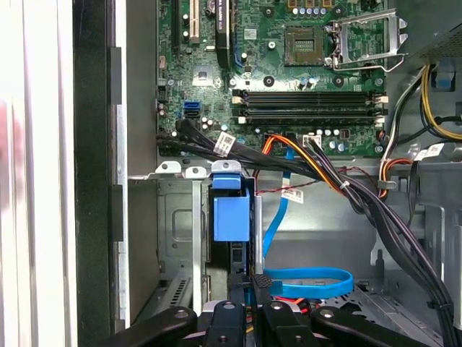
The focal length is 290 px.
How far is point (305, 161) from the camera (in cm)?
26.2
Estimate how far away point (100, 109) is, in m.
0.154
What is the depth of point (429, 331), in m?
0.235
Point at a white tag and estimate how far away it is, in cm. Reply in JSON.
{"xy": [225, 142], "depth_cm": 23.9}
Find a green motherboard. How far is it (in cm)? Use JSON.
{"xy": [283, 45], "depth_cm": 30.8}
